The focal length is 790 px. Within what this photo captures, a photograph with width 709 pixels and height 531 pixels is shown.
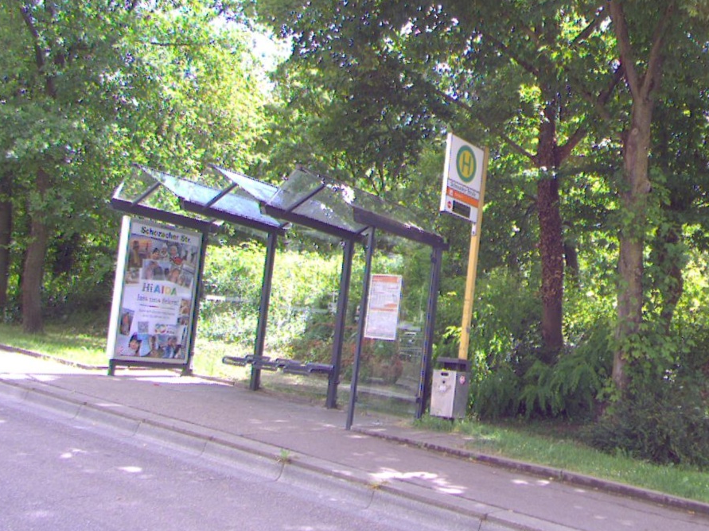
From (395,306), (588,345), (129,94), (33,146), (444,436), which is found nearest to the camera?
(444,436)

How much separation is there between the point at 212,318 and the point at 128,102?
5126 millimetres

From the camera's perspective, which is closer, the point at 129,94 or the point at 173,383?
the point at 173,383

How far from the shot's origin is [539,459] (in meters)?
7.74

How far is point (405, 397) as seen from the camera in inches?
512

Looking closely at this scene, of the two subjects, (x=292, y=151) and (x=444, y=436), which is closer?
(x=444, y=436)

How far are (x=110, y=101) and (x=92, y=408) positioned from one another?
9.27 meters

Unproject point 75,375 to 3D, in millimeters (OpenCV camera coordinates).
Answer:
(-3681, 1457, 11404)

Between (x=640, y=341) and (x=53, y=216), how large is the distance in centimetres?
1291

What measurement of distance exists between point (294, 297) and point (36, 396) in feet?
33.0

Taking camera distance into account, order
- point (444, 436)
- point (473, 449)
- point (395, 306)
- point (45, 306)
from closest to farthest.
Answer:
point (473, 449) → point (444, 436) → point (395, 306) → point (45, 306)

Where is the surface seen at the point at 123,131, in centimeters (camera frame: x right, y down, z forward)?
(-402, -229, 1531)

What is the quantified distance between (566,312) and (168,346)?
8132mm

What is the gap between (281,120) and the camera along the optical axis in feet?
113

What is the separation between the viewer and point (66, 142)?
590 inches

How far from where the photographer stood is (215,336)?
18.6 meters

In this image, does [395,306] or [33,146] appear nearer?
[395,306]

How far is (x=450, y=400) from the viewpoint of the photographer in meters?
9.41

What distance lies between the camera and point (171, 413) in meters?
8.78

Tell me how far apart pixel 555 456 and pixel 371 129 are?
8.47 meters

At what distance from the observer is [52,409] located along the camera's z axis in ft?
29.6

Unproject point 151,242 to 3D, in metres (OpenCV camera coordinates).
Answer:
(-2.88, -0.30, 12.31)

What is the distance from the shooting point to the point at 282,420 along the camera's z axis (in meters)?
9.14
